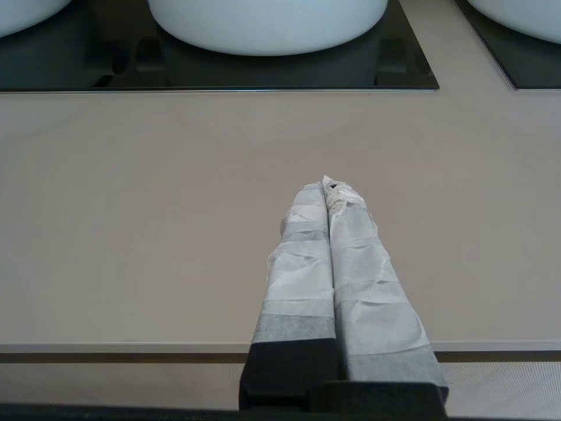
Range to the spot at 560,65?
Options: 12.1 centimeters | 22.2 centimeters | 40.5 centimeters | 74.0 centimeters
40.5 centimeters
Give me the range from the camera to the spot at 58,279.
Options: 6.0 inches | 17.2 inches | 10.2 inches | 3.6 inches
10.2 inches
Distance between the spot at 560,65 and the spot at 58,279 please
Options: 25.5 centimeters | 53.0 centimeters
53.0 centimeters
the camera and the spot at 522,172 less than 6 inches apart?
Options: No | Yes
No
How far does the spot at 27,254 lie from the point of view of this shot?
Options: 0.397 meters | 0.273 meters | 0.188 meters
0.273 meters
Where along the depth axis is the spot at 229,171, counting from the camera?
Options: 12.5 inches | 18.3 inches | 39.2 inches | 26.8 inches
12.5 inches
